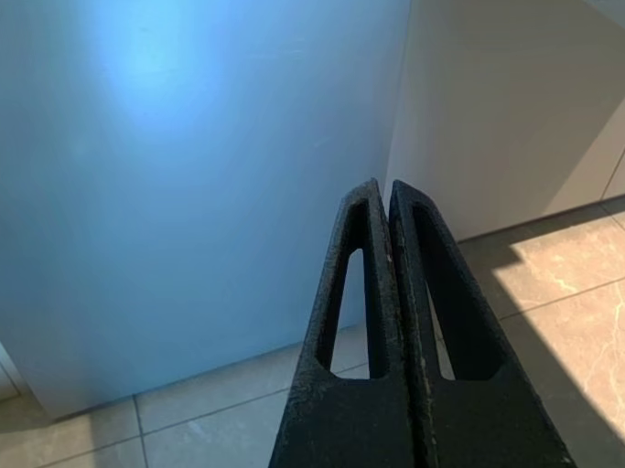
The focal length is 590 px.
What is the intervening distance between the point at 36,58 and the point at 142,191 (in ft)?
0.704

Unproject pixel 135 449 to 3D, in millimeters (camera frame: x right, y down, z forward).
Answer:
(-304, 369, 1052)

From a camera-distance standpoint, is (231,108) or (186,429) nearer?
(231,108)

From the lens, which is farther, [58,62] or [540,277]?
[540,277]

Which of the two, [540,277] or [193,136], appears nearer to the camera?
[193,136]

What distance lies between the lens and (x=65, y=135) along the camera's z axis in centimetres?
68.8

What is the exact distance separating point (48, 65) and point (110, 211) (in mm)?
218

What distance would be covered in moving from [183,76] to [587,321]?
98.5 cm

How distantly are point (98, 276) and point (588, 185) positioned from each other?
101.7 centimetres

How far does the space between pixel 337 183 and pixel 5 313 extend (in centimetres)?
50.2

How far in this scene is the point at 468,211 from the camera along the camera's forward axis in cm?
120.0

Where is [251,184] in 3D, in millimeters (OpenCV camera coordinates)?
(-86, -72, 837)

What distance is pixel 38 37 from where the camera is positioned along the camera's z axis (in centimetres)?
60.1

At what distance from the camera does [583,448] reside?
3.471 feet

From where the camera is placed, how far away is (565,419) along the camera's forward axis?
109.6 centimetres

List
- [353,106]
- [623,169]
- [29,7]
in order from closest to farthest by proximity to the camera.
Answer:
[29,7], [353,106], [623,169]

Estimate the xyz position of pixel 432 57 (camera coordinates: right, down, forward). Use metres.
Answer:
(0.177, -0.264, 0.873)

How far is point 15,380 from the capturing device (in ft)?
3.565

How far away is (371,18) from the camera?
0.718 m

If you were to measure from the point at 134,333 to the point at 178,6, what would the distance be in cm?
54.8

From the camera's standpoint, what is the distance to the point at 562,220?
4.713 ft

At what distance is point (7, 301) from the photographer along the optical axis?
2.745 feet

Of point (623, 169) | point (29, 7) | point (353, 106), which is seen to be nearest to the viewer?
point (29, 7)
